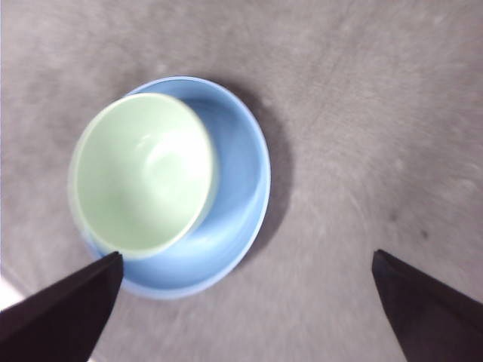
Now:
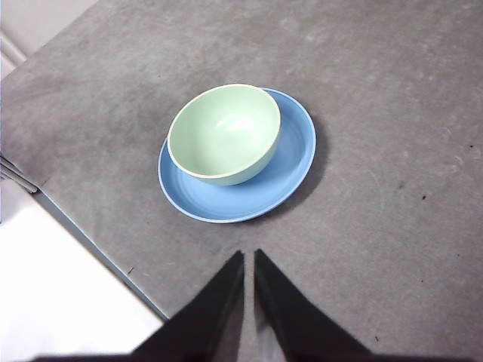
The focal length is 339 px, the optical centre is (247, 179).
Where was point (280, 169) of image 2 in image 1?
[232, 201]
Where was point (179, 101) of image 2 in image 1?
[91, 97]
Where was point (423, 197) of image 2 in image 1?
[424, 235]
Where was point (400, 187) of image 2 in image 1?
[392, 219]
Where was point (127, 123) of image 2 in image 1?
[38, 137]
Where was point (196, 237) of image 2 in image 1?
[150, 298]
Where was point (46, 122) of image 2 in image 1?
out of view
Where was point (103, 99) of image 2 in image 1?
[3, 101]
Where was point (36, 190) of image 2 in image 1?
out of view
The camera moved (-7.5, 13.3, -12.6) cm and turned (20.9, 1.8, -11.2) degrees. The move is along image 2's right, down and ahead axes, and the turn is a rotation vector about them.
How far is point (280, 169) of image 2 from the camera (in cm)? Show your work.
Same point in image 1: (232, 201)
Lens distortion: small
Corrected for the turn = (232, 201) rotated by (-20.9, -1.8, 11.2) degrees = (202, 329)
Disparity in y = 329 - 169 = 160 px
Pixels from centre = 329 - 179 = 150 px
Depth = (focal length * move down - pixels from centre * move ahead) / disparity = (339 * 13.3 - 150 * (-12.6)) / 160 = (4508.7 - (-1890)) / 160 = 6398.7 / 160 = 40.0 cm
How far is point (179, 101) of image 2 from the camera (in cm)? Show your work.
Same point in image 1: (91, 97)
Lens distortion: small
Corrected for the turn = (91, 97) rotated by (-20.9, -1.8, 11.2) degrees = (90, 192)
Disparity in y = 192 - 101 = 91 px
Pixels from centre = 192 - 179 = 13 px
Depth = (focal length * move down - pixels from centre * move ahead) / disparity = (339 * 13.3 - 13 * (-12.6)) / 91 = (4508.7 - (-163.8)) / 91 = 4672.5 / 91 = 51.3 cm
